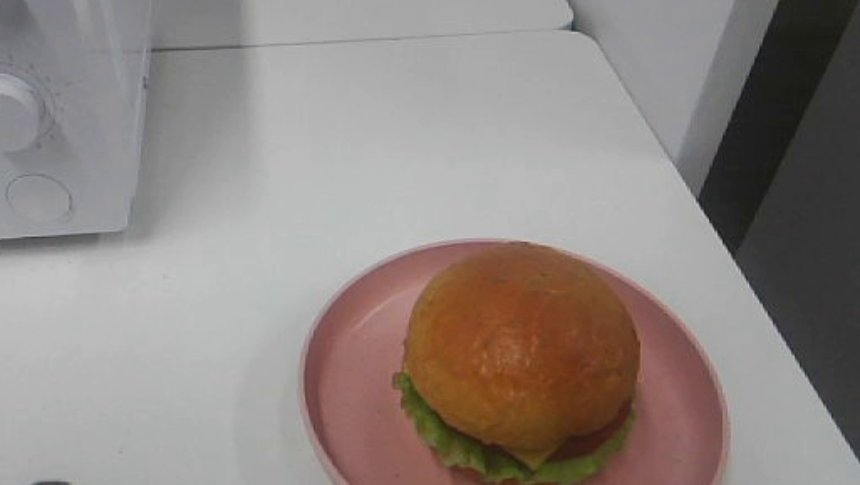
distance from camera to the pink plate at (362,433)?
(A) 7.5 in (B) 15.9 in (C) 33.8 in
B
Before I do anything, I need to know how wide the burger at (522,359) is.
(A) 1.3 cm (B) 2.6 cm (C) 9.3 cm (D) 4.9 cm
C
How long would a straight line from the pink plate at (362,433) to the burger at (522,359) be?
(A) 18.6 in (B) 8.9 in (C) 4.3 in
C
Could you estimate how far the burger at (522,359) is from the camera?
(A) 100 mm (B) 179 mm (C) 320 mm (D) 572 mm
C
